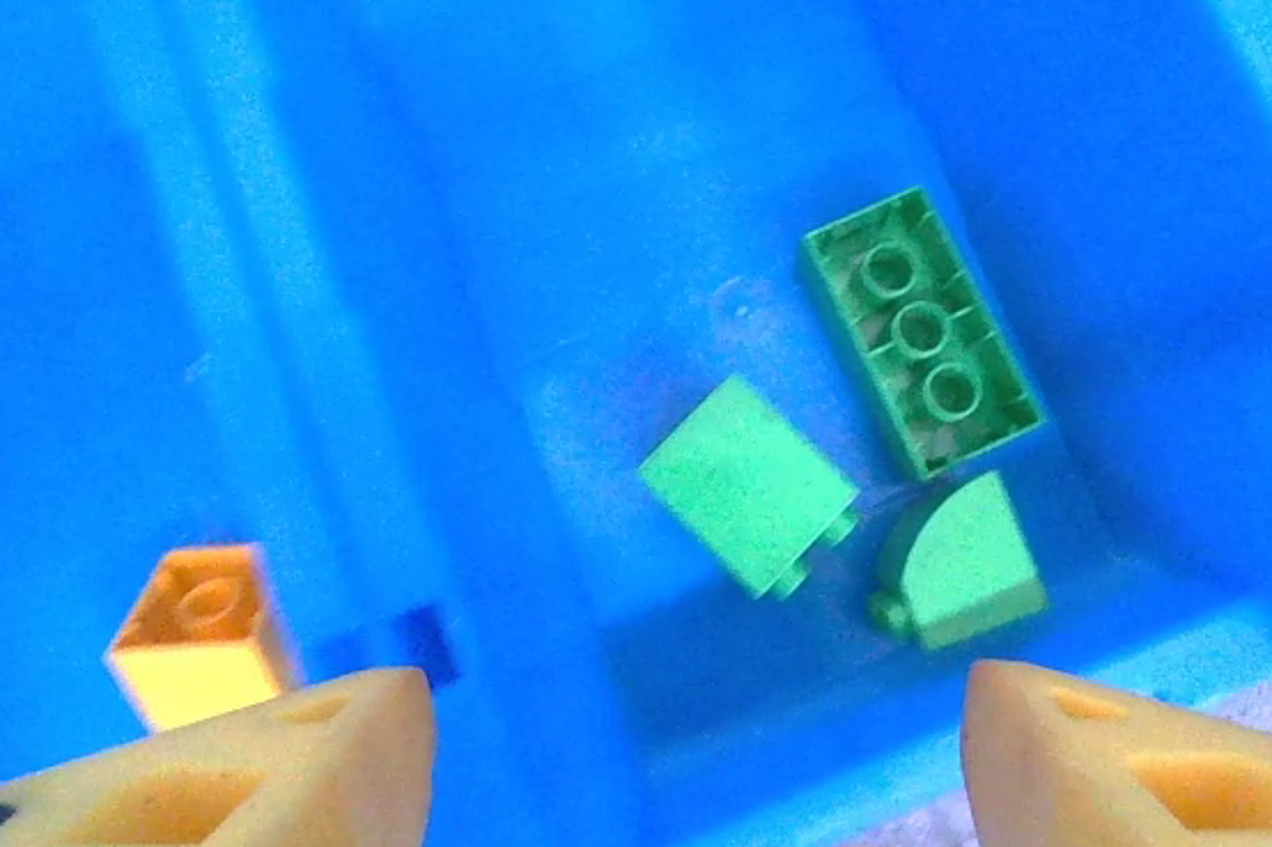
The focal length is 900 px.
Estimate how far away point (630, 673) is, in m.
0.219
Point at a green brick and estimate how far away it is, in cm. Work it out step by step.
Position in the image: (740, 473)
Edge pixels: (684, 421), (809, 546)
Size in the image = √((809 − 684)² + (546 − 421)²) = 177 px
Real size ≈ 3.8 cm
Distance = focal length × real size / size in the image = 900 × 3.8 / 177 = 19.3 cm
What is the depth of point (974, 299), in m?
0.213
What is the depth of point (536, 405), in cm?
23.1
